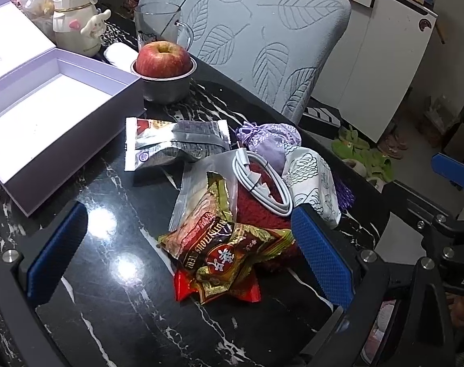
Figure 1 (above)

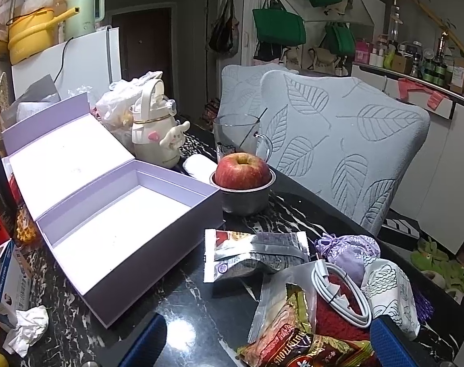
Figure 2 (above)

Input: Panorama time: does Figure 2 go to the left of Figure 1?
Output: yes
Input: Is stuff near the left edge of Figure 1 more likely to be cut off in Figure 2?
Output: no
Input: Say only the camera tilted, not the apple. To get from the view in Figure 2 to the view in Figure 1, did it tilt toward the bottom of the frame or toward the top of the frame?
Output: toward the bottom of the frame
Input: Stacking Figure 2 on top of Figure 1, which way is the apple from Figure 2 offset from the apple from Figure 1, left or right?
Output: right
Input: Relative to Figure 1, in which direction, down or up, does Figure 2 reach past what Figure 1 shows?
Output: up
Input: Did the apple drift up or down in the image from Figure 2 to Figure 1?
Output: up
